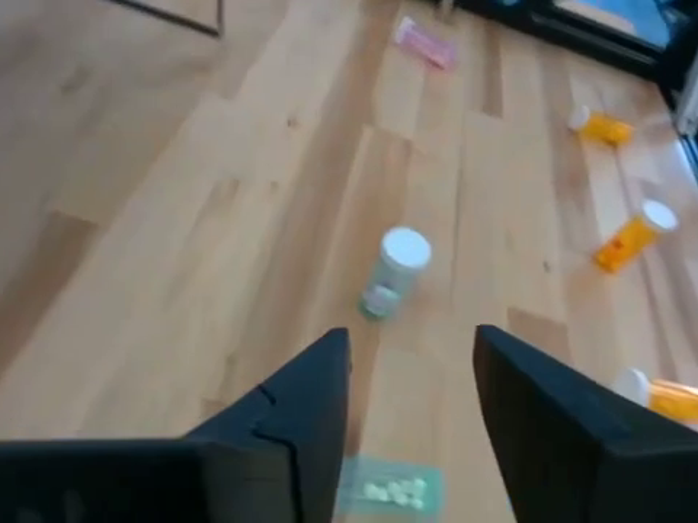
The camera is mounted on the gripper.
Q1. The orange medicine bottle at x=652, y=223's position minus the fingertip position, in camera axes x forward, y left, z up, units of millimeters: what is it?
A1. (226, -193, 50)

